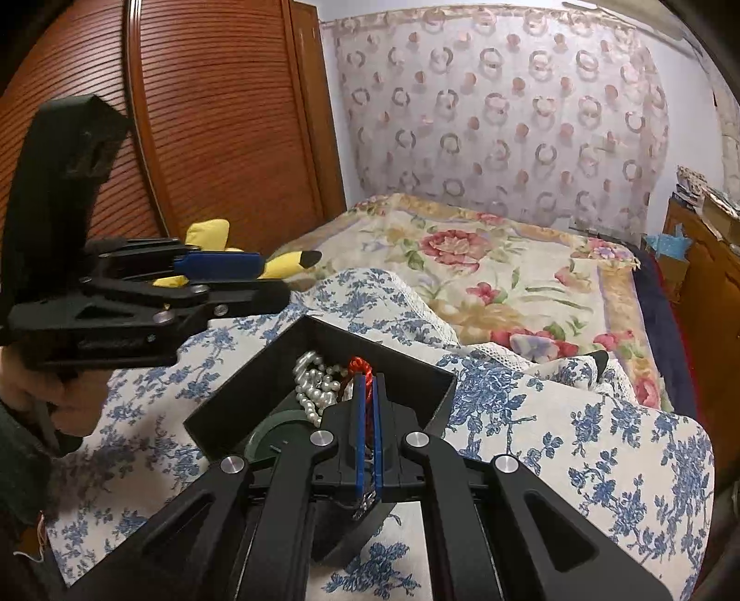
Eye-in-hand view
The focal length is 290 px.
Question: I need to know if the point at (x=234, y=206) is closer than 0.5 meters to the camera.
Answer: no

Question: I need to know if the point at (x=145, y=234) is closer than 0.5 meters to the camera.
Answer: no

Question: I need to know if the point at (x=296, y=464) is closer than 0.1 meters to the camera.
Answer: yes

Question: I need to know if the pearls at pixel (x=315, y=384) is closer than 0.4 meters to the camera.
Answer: yes

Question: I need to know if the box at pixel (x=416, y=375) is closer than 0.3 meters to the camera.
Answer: yes

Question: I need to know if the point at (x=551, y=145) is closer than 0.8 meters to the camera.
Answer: no

